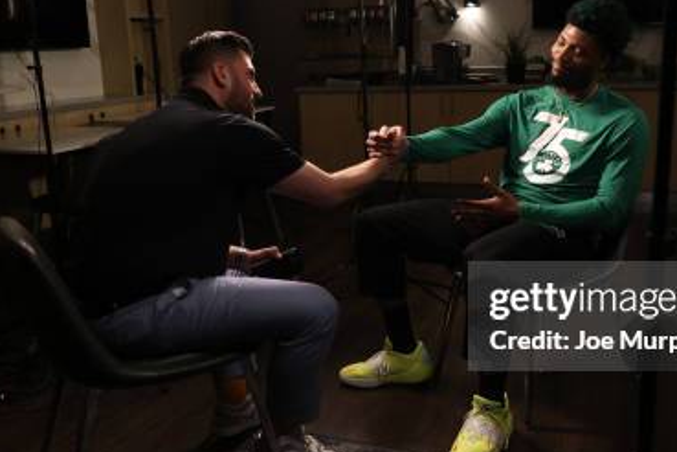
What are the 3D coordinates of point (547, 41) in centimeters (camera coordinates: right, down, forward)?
(144, -127, 478)

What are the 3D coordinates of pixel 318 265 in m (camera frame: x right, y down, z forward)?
(-0.10, 0.19, 3.52)

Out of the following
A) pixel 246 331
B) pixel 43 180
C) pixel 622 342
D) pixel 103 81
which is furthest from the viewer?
pixel 103 81

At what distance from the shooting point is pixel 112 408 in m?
2.21

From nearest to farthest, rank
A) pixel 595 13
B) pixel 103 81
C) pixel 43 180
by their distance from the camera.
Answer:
pixel 595 13, pixel 43 180, pixel 103 81

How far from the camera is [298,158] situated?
1668mm

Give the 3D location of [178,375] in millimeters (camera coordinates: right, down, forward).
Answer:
(-327, 306, 1491)

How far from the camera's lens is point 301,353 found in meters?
1.66

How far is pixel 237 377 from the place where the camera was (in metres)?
2.00

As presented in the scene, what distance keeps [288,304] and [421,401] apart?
0.73m

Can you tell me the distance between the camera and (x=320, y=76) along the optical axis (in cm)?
545

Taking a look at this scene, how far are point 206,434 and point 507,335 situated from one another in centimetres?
88

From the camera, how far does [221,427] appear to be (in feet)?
6.51

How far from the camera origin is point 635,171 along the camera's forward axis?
75.7 inches

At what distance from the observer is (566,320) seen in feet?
8.36

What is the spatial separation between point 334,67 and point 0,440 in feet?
13.1

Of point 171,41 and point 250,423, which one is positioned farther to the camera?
point 171,41

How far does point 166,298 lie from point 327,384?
34.5 inches

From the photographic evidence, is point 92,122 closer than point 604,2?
No

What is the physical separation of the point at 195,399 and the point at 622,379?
136 cm

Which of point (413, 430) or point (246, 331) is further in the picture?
point (413, 430)

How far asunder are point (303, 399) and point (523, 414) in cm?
73

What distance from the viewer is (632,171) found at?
1909 millimetres
